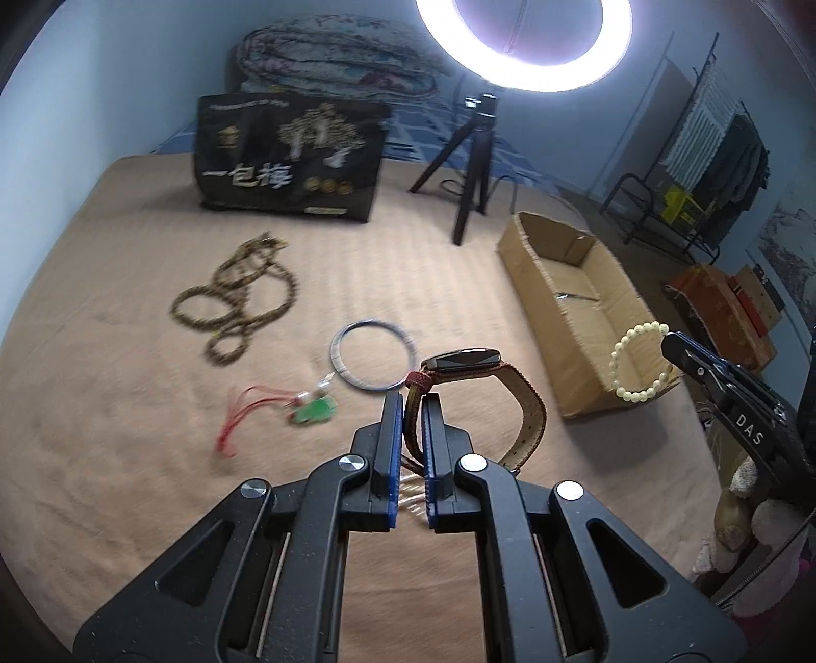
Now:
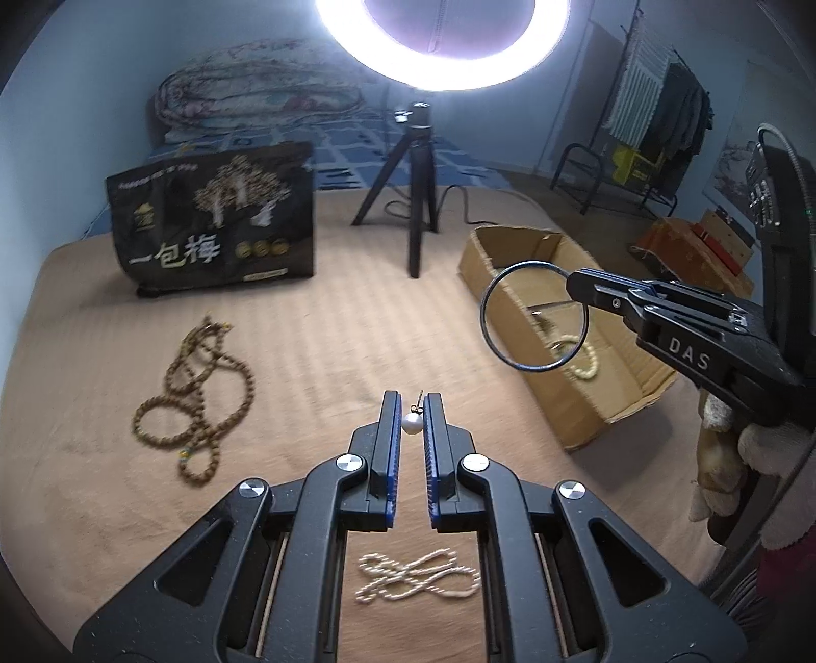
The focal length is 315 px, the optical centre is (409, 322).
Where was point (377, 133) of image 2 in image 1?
[444, 122]
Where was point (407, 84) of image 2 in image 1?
[481, 76]
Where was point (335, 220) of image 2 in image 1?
[394, 183]
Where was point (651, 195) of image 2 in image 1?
[696, 241]
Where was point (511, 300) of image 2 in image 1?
[539, 274]
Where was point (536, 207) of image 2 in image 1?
[579, 217]
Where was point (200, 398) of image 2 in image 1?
[244, 293]
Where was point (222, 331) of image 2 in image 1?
[278, 246]
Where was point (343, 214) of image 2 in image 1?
[402, 180]
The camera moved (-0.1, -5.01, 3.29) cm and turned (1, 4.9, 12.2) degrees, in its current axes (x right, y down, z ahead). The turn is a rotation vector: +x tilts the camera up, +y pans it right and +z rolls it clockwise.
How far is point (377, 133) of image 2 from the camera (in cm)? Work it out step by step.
Same point in image 1: (444, 122)
Lens distortion: too large to triangulate
Estimated depth ≈ 85.9 cm
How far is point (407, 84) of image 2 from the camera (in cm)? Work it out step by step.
Same point in image 1: (481, 76)
Lens distortion: too large to triangulate
Estimated depth ≈ 25.3 cm
